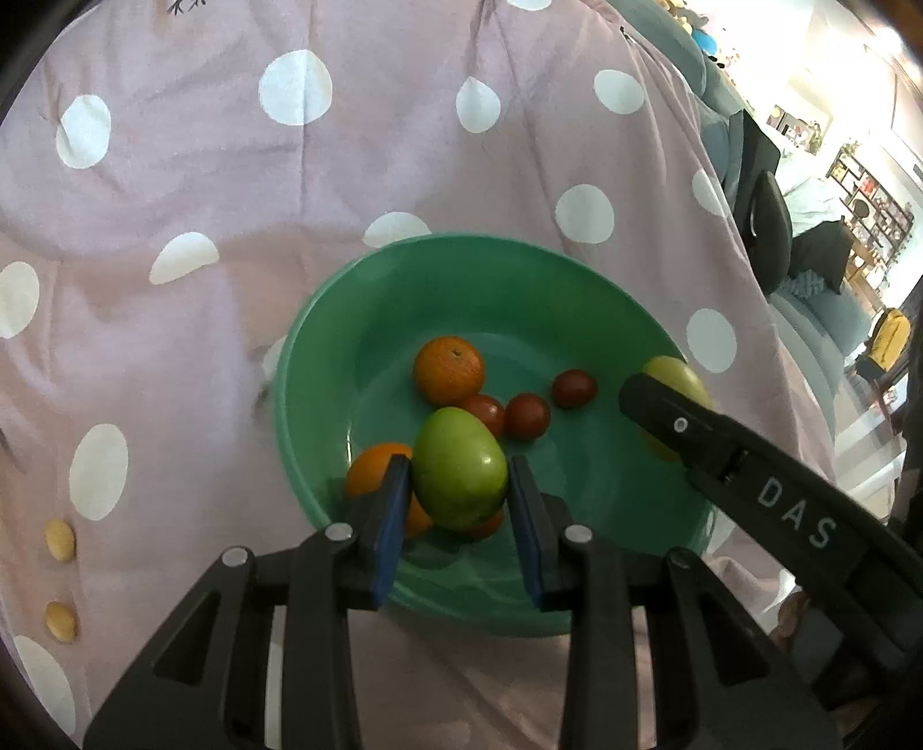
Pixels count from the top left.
1. Tallying items from right to left across the image, does the yellow-green fruit located at [671, 371] get tallied before the small red fruit located at [526, 412]?
Yes
2. Of the small red fruit located at [526, 412] and the green fruit located at [460, 464], is the small red fruit located at [526, 412] the one that isn't nearer the camera?
Yes
3. To stretch a string straight from the camera to one object, which needs the longer string, the small red fruit located at [526, 412] or the green fruit located at [460, 464]?
The small red fruit
4. If a curtain were drawn across the photo starting from the right edge, would the yellow-green fruit located at [671, 371] be hidden before the centre is?
Yes
